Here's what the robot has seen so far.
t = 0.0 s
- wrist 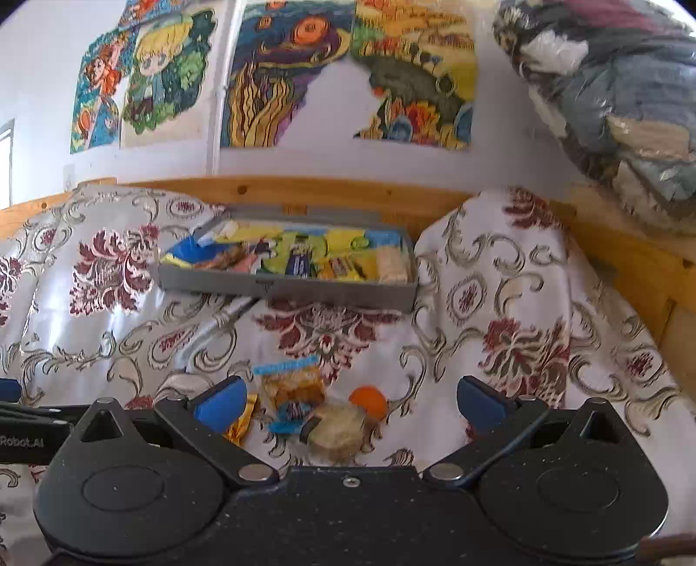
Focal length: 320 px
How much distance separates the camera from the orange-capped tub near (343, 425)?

25.1 cm

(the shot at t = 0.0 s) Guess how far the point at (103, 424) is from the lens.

6.6 cm

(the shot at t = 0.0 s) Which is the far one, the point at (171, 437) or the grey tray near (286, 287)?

the grey tray near (286, 287)

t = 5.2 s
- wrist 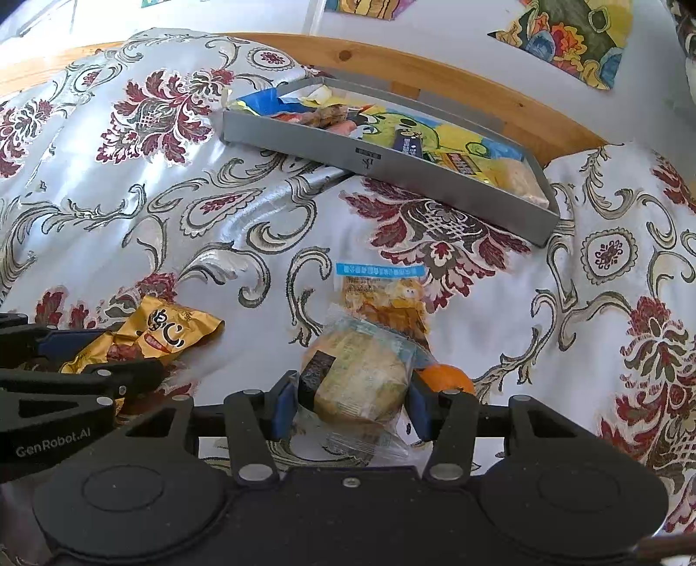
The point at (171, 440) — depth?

6.1 cm

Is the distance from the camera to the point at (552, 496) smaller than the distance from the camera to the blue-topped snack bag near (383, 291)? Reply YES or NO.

YES

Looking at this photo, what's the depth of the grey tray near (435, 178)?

26.2 cm

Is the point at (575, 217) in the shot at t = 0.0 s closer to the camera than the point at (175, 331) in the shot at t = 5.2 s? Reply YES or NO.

NO

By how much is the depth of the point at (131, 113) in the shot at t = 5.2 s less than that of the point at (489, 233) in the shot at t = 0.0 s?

14.0 cm

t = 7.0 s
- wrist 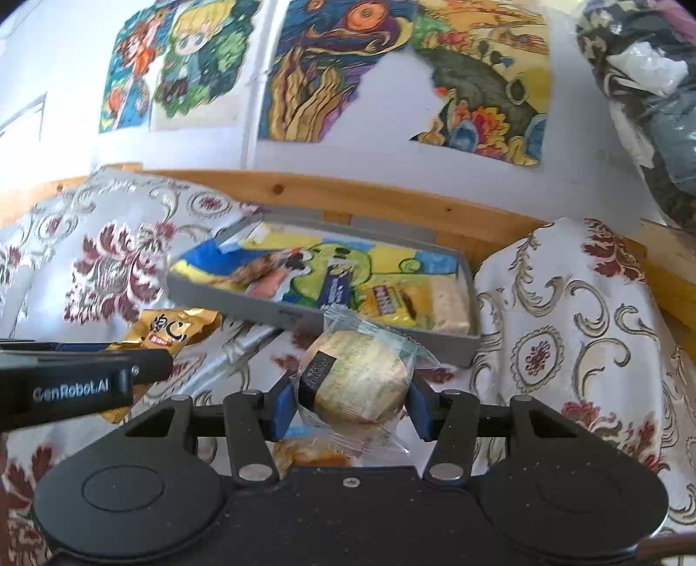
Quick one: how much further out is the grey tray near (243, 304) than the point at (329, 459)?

8.8 cm

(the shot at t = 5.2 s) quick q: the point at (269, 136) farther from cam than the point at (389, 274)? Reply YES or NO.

YES

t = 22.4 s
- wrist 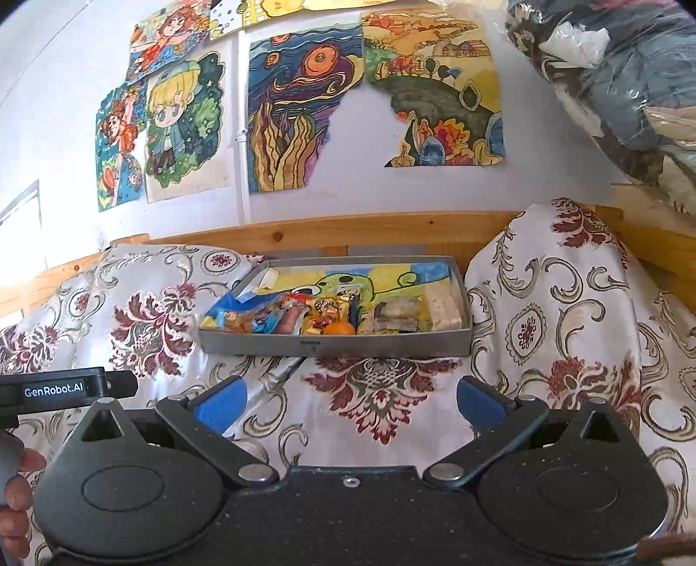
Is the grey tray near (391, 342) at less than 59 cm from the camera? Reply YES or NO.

YES

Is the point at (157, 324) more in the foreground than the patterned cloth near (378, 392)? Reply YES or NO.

NO

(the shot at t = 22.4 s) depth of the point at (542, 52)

31.0 cm

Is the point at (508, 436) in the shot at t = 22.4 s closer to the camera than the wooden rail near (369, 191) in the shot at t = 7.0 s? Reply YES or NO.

YES

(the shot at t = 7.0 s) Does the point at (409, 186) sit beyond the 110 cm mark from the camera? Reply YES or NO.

NO

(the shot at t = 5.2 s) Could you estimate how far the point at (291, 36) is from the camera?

41.0 cm

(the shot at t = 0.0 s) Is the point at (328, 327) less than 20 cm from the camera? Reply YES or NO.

NO

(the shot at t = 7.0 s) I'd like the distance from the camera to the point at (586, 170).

46.1 cm

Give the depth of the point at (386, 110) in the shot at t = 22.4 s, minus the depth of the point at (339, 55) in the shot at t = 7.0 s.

8.0 cm

